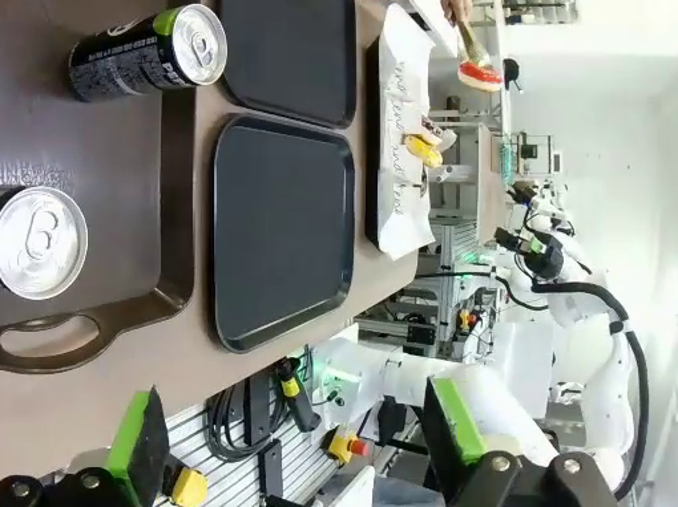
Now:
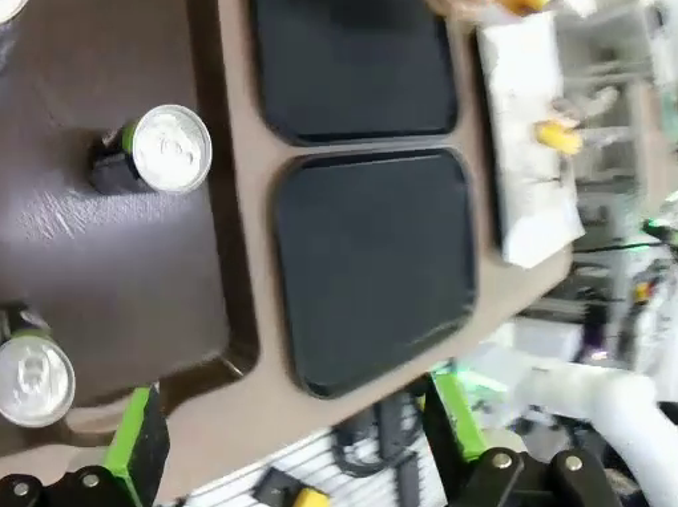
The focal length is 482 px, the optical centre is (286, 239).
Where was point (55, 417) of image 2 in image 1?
[56, 295]
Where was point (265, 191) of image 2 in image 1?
[205, 137]
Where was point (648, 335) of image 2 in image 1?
[470, 356]
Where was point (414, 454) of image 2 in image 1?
[276, 442]
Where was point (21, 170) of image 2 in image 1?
[5, 52]
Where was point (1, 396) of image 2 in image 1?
[3, 258]
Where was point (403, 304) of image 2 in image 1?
[297, 273]
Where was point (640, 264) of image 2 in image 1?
[464, 292]
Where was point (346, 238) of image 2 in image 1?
[261, 198]
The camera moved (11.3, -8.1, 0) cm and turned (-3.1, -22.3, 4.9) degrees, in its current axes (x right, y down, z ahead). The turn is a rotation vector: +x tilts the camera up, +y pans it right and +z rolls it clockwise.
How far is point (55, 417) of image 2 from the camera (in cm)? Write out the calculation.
Match in image 1: (56, 295)
Lens distortion: too large to triangulate
Depth by eye ~ 24.0 cm
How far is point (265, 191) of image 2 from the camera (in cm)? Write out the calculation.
Match in image 1: (205, 137)
Lens distortion: small
Corrected for the turn = (205, 137) rotated by (3.1, 22.3, -4.9) degrees = (385, 108)
Parallax in x = 385 - 265 = 120 px
Pixels from centre = 385 - 286 = 99 px
Depth = (focal length * move right - pixels from centre * move ahead) / parallax = (482 * 11.3 - 99 * 0) / 120 = (5446.6 - 0) / 120 = 5446.6 / 120 = 45.4 cm
